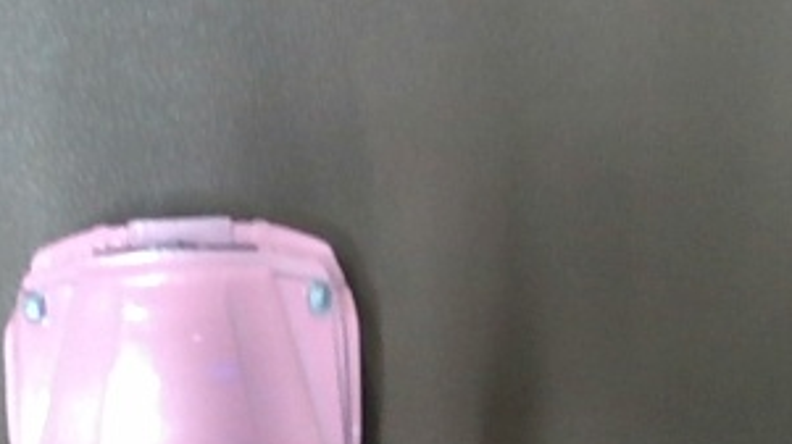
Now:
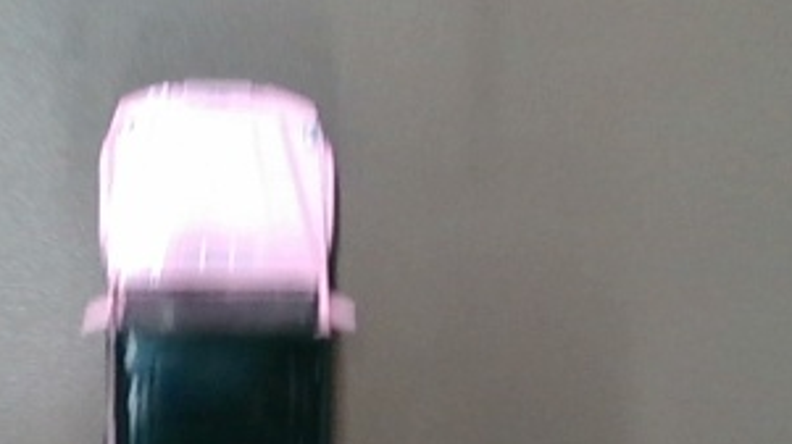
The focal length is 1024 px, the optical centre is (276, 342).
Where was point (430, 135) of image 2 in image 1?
out of view
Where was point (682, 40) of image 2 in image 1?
out of view
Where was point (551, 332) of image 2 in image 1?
out of view
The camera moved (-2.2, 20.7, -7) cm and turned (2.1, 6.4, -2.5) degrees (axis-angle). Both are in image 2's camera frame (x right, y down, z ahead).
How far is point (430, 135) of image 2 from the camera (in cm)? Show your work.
Match in image 1: out of view, so can't triangulate
Estimated depth: about 25.0 cm
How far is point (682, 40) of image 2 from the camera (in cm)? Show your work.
Match in image 1: out of view, so can't triangulate
Estimated depth: about 25.4 cm
